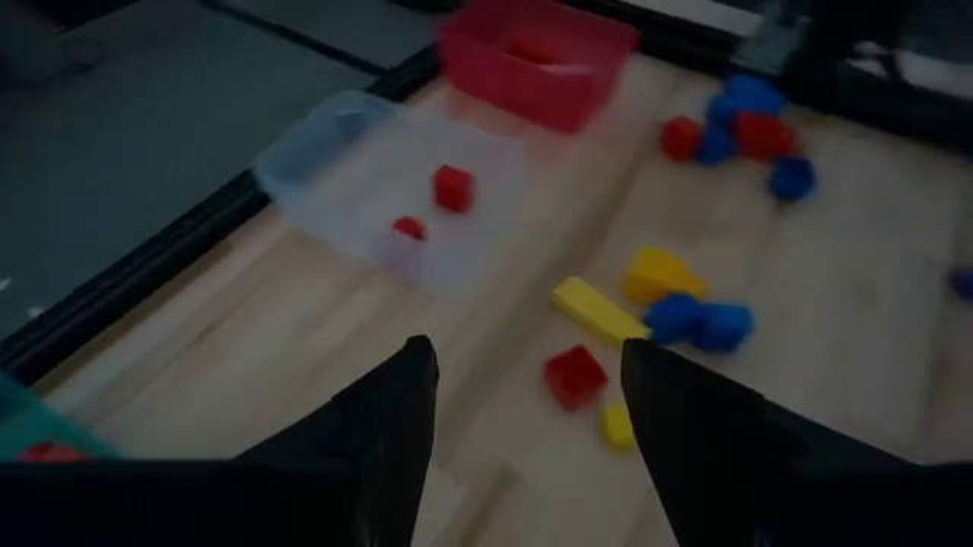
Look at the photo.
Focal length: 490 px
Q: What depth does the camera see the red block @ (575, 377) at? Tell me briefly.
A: The red block @ (575, 377) has a depth from the camera of 323 millimetres.
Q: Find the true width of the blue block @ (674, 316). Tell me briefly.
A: The true width of the blue block @ (674, 316) is 39 millimetres.
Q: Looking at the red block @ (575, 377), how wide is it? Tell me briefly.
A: The real-world width of the red block @ (575, 377) is close to 35 millimetres.
